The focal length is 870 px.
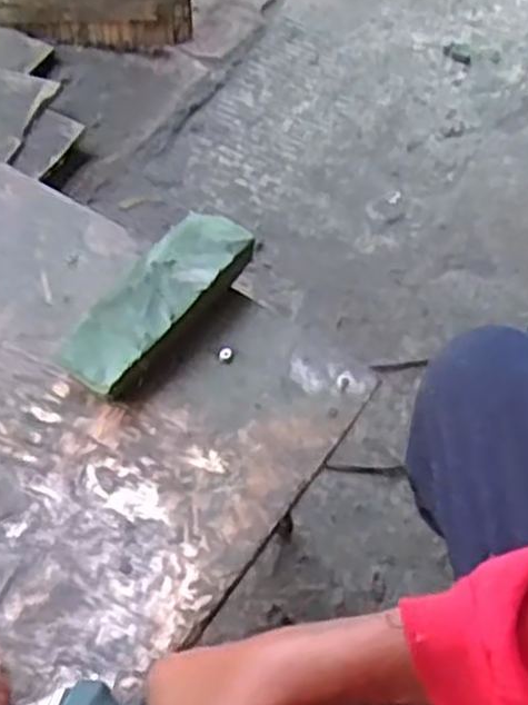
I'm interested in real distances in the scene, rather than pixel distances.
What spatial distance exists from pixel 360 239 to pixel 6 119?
573 mm

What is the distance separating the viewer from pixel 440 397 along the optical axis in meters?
0.62

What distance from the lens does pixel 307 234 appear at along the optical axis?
1.29 meters

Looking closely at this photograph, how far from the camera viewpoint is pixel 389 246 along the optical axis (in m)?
1.27

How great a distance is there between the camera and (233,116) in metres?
1.43

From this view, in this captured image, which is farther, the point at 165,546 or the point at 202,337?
the point at 202,337

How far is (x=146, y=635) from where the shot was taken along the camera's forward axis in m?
0.60

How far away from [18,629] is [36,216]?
14.04 inches

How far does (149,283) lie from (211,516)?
0.19 metres

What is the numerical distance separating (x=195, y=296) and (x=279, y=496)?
167 mm

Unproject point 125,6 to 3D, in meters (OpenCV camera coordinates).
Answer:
(-0.232, -0.577, 1.434)

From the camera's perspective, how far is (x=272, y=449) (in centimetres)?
65.6

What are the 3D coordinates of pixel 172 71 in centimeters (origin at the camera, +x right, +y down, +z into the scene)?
(-15.6, -48.1, 147.5)

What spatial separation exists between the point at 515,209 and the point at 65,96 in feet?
2.52

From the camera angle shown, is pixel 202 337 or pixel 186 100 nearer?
pixel 202 337

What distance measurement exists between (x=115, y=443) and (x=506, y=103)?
1.01 meters

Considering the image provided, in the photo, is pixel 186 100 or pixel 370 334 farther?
pixel 186 100

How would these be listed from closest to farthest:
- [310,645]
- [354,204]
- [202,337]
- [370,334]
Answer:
[310,645]
[202,337]
[370,334]
[354,204]

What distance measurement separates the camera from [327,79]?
1.46 m

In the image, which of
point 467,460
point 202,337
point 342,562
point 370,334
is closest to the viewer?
point 467,460

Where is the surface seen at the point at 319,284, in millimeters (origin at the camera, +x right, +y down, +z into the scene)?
(80, -99, 1252)

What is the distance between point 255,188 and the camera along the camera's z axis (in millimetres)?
1347

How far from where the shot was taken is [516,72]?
1.43m
